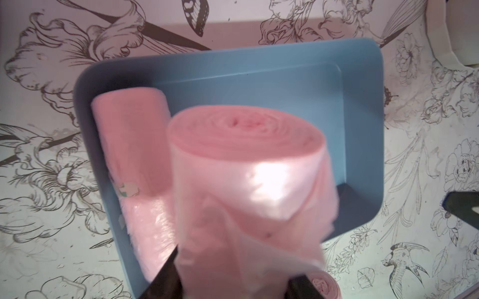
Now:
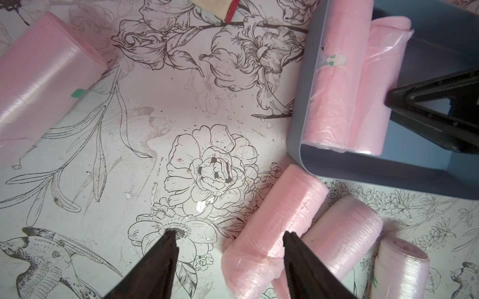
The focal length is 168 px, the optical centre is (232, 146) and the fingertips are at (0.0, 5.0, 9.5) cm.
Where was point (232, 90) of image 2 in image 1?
[46, 236]
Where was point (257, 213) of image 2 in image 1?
out of view
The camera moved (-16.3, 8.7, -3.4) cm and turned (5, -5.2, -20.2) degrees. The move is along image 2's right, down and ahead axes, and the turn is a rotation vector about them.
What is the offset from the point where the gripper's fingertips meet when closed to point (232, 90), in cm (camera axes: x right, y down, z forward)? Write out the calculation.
Same point in image 1: (46, 236)
Lens distortion: small
Corrected for the turn = (46, 236) rotated by (-5, 5.2, 20.2) degrees = (52, 181)
Parallax in x = 52 - 232 = -180 px
Pixels from centre = 52 - 232 = -180 px
Depth = (focal length * move right - pixels from centre * move ahead) / parallax = (168 * (-16.3) - (-180) * (-3.4)) / (-180) = (-2738.4 - 612) / (-180) = -3350.4 / (-180) = 18.6 cm
Right of the camera: about 0.0 cm
Down from the camera: about -5.8 cm
From the fingertips = (right, down, depth) - fingertips = (0.0, -5.8, 18.6) - (0.0, 5.0, 9.5) = (0.0, -10.8, 9.1) cm
Between the fingers? no
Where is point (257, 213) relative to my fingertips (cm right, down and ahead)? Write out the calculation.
Same point in image 1: out of view, so can't triangulate
Depth by eye: about 18.7 cm
Right of the camera: about 2.8 cm
Down from the camera: about 7.0 cm
From the fingertips = (right, down, depth) - fingertips = (2.8, 7.0, 18.7) - (0.0, 5.0, 9.5) = (2.8, 2.0, 9.2) cm
Between the fingers? no
